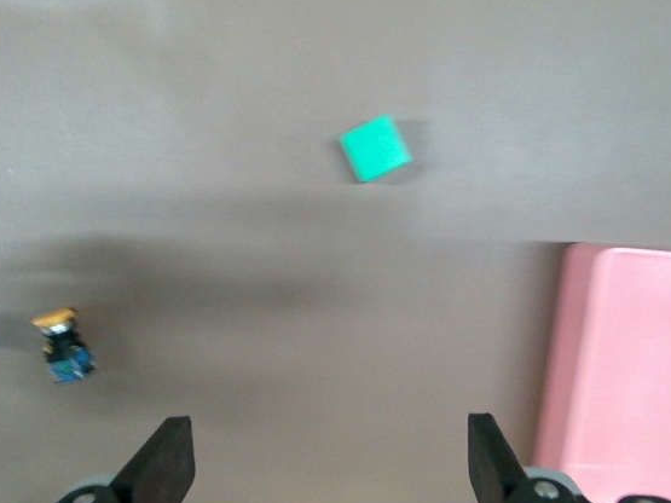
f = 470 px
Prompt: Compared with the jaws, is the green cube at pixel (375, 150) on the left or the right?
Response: right

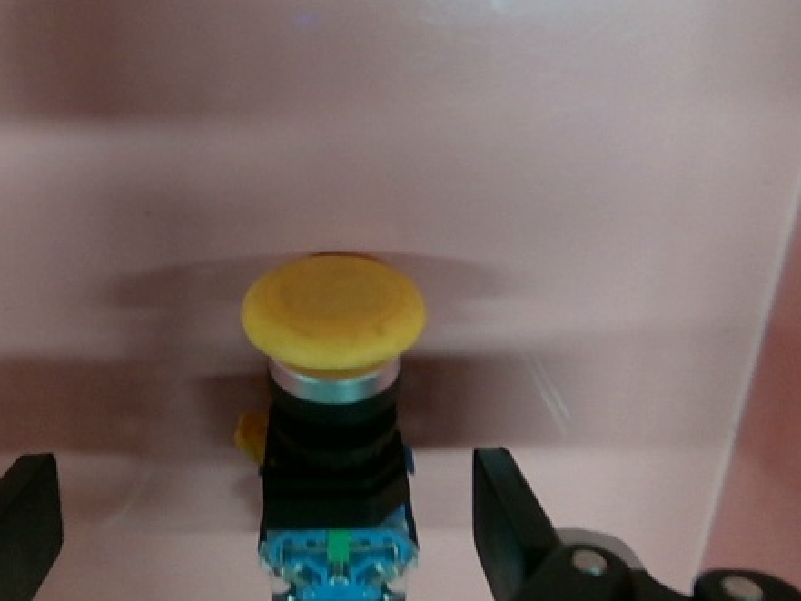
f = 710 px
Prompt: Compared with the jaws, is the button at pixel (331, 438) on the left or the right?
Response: right

